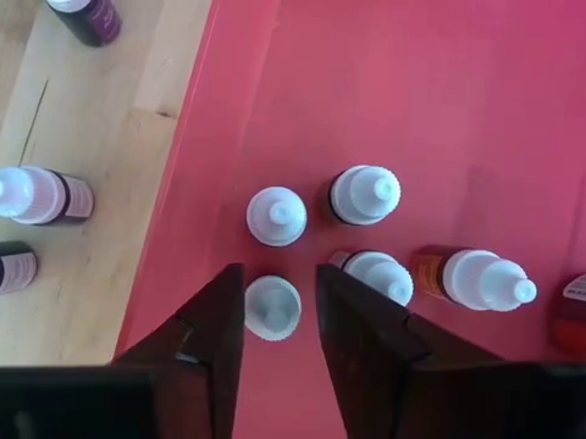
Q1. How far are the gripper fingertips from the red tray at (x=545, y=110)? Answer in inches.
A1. 5 inches

